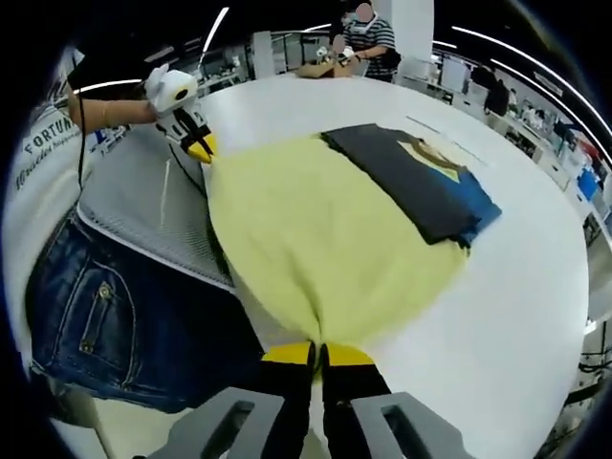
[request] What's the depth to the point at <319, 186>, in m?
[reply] I'd estimate 0.243 meters.
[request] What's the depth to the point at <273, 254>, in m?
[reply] I'd estimate 0.169 meters.
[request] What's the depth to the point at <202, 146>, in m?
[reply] I'd estimate 0.265 meters.
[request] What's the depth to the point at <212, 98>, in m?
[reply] I'd estimate 0.900 meters.
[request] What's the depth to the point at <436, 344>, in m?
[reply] I'd estimate 0.135 meters.
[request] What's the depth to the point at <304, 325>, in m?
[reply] I'd estimate 0.133 meters.
